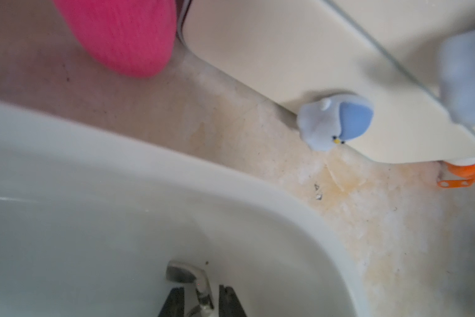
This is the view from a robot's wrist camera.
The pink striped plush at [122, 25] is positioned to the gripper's left.
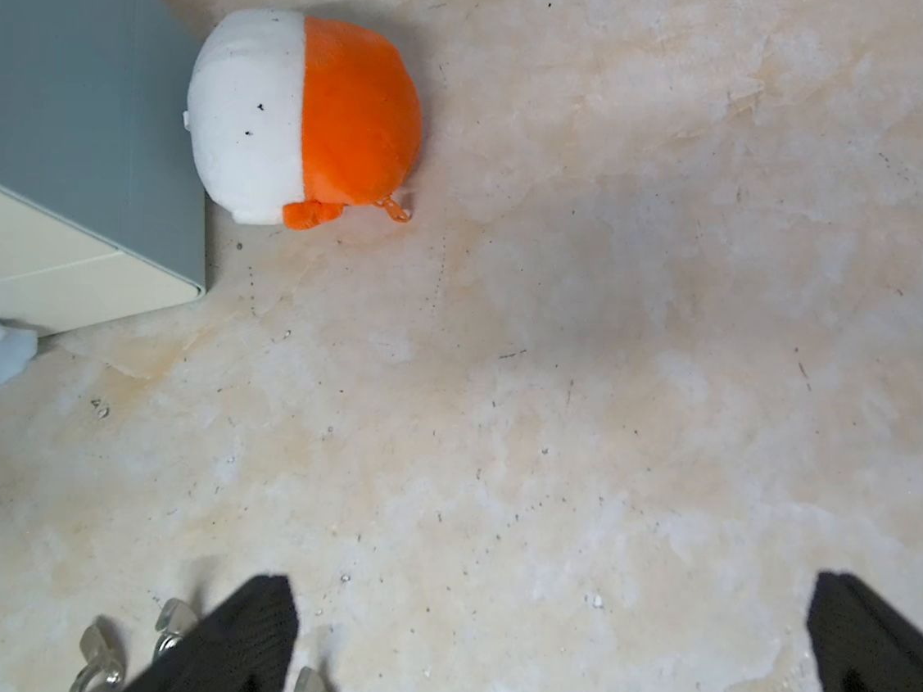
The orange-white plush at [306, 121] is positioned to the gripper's left.
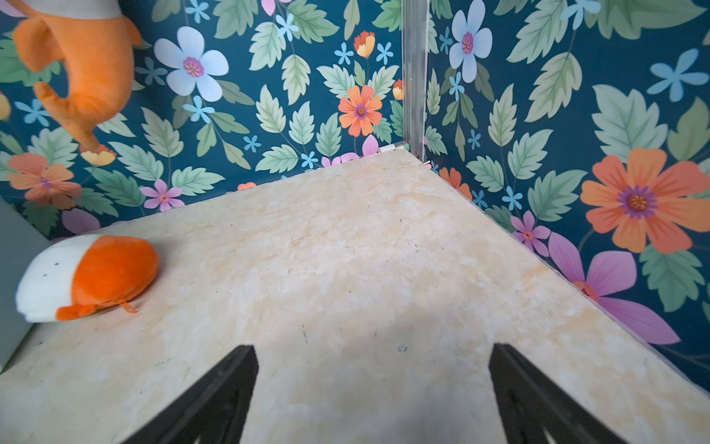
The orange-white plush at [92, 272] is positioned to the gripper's left.
